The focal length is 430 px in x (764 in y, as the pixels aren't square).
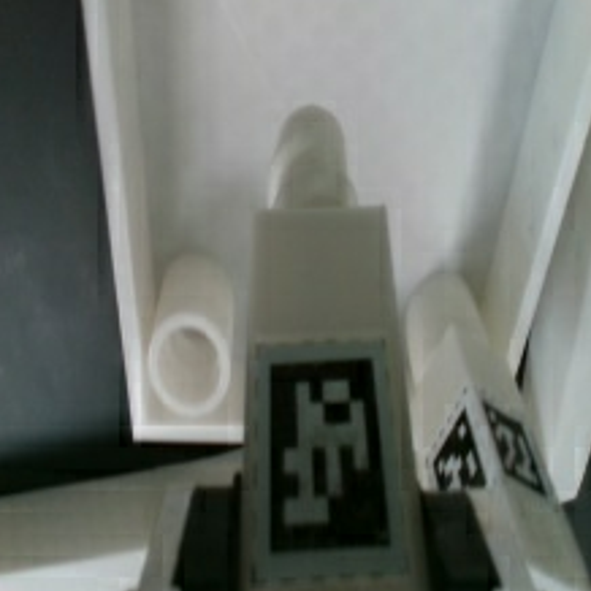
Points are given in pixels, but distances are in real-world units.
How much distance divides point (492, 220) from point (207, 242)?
126mm

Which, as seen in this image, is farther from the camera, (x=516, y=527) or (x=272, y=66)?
(x=272, y=66)

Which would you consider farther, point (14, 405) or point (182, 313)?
point (14, 405)

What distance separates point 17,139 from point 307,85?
0.115 metres

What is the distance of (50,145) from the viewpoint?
171mm

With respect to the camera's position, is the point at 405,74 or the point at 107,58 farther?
the point at 405,74

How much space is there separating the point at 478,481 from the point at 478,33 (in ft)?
0.303

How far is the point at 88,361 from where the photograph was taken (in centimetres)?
21.0

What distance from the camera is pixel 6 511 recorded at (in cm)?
23.1

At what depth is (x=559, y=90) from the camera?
6.08 inches

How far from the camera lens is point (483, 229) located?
0.627 ft

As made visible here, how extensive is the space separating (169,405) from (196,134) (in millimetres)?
65

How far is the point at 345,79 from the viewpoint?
165 millimetres

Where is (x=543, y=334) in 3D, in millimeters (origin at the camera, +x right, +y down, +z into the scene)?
(119, 11, 206)

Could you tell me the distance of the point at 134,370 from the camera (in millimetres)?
176

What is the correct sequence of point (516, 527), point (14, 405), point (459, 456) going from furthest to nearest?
point (14, 405) > point (459, 456) > point (516, 527)

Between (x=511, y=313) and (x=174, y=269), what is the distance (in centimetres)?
14.3

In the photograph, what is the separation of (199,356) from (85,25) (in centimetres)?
9.1

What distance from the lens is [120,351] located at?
0.209 metres

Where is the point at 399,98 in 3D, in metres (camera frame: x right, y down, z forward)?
(0.041, -0.044, 0.169)

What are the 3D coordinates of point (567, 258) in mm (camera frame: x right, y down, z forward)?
(116, -9, 182)

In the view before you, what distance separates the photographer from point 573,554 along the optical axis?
0.141 metres

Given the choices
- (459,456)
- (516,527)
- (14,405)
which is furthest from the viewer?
(14,405)
